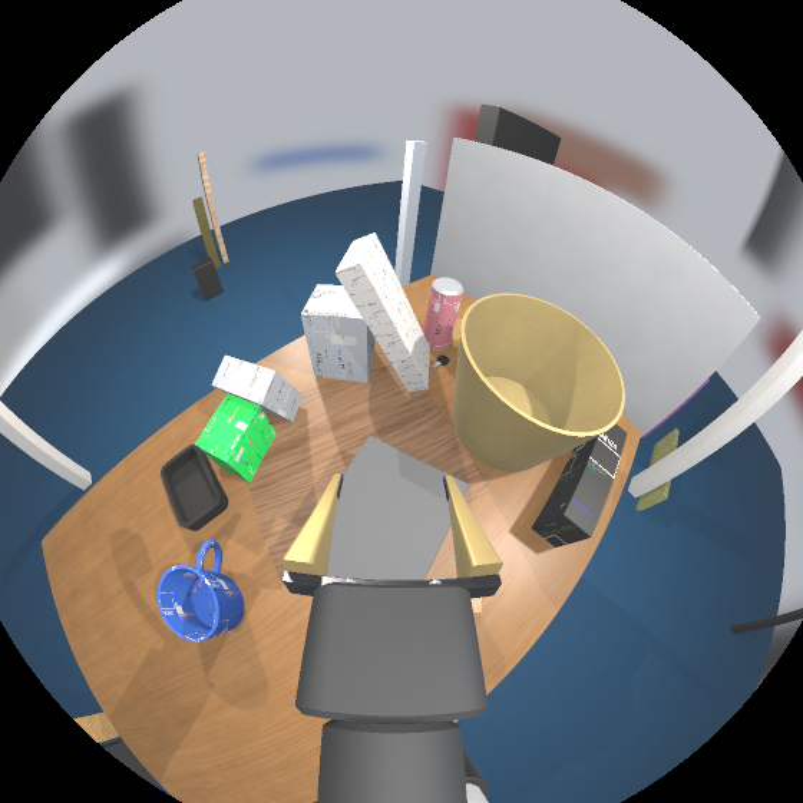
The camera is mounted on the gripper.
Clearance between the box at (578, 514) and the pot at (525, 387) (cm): 2.5
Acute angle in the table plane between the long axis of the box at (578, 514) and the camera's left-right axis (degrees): 48
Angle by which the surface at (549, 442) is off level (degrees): 81
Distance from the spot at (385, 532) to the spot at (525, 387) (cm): 36.6
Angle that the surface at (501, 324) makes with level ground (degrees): 81
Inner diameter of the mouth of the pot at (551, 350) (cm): 23.0
